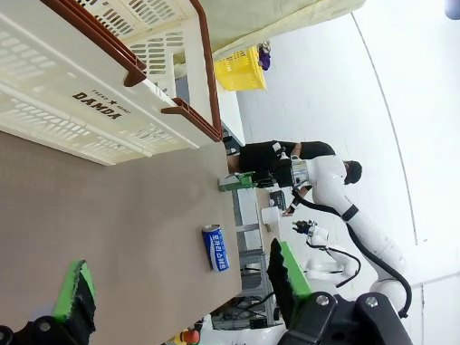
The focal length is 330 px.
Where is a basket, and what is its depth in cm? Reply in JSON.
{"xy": [48, 46], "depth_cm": 22.0}
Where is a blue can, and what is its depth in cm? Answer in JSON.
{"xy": [211, 232], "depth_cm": 89.8}
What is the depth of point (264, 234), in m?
2.733
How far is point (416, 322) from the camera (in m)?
3.408
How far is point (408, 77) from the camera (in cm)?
385.1
